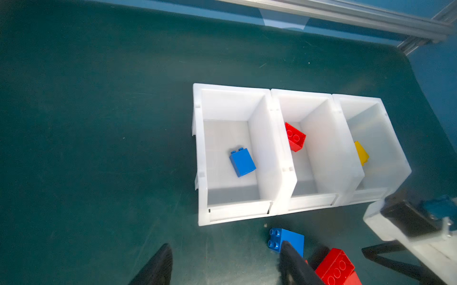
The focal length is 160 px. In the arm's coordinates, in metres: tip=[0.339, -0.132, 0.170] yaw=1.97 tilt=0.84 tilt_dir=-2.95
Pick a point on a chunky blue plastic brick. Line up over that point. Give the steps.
Chunky blue plastic brick: at (240, 157)
Spot straight below the gripper: (203, 226)
Error right in the image: about 0.061 m
Error up in the image: about 0.097 m
Image right, in the arm's axes = (cos(yaw), sin(yaw)) = (cos(1.97), sin(1.97)) = (-0.389, 0.921)
Image up, in the arm's axes = (-sin(yaw), cos(yaw)) = (-0.921, -0.389)
Move = error right * image right + error up * image up = 0.061 * (-0.389, 0.921) + 0.097 * (-0.921, -0.389) = (-0.113, 0.018) m
Target = tip + move = (0.339, -0.132) + (-0.113, 0.018) = (0.226, -0.114) m
Length of the move = sqrt((-0.113)^2 + 0.018^2) = 0.114 m
Lined up to begin with (within 0.02 m)? 0.114 >= 0.02, so no
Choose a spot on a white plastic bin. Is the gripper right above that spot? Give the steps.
White plastic bin: at (327, 165)
Spot straight below the gripper: (203, 226)
Error right in the image: about 0.214 m
Error up in the image: about 0.086 m
Image right, in the arm's axes = (cos(yaw), sin(yaw)) = (cos(1.97), sin(1.97)) = (-0.389, 0.921)
Image up, in the arm's axes = (-sin(yaw), cos(yaw)) = (-0.921, -0.389)
Move = error right * image right + error up * image up = 0.214 * (-0.389, 0.921) + 0.086 * (-0.921, -0.389) = (-0.162, 0.164) m
Target = tip + move = (0.339, -0.132) + (-0.162, 0.164) = (0.177, 0.032) m
Length of the move = sqrt((-0.162)^2 + 0.164^2) = 0.231 m
Lined up (within 0.02 m)? 0.231 >= 0.02, so no
